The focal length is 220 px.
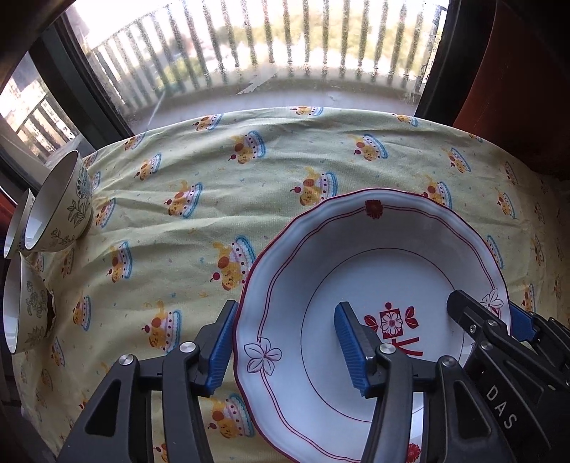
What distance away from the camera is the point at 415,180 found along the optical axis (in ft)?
0.559

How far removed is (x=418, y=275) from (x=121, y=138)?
65.8cm

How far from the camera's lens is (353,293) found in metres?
0.127

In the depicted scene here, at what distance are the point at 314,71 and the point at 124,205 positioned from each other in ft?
5.974

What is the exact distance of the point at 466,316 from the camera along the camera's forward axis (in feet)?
0.293

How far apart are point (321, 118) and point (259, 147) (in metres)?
0.073

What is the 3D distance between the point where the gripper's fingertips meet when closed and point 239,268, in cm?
4.5

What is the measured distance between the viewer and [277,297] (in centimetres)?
11.3

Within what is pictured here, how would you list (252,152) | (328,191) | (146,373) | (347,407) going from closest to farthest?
(146,373) < (347,407) < (328,191) < (252,152)

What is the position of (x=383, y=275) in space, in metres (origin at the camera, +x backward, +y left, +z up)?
(-0.128, -0.060, -0.017)

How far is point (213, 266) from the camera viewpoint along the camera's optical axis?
154 mm

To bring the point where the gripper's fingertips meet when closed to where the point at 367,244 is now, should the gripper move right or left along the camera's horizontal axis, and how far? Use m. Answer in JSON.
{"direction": "right", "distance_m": 0.051}

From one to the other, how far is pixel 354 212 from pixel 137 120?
224.9cm

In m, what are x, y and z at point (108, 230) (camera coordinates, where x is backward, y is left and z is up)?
(-0.175, 0.189, 0.019)

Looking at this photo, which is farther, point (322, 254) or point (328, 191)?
point (328, 191)

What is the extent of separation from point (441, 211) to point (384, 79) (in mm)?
1927

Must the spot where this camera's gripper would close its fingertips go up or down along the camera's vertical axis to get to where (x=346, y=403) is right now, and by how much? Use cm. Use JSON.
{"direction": "down", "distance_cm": 5.5}

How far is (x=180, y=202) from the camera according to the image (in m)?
0.176

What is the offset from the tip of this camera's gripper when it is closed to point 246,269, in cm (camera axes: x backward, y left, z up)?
(-2.1, 2.8, 2.1)

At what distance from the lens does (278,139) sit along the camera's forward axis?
192 mm

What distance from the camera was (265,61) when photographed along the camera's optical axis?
1.263 meters

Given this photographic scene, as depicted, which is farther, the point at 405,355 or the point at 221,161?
the point at 221,161

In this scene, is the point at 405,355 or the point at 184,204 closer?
the point at 405,355

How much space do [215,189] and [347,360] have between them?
6.42 inches

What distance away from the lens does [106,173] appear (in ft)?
0.675

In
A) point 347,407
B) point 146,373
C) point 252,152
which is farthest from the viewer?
point 252,152

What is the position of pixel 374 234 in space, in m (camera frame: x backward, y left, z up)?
(-0.129, -0.054, 0.009)
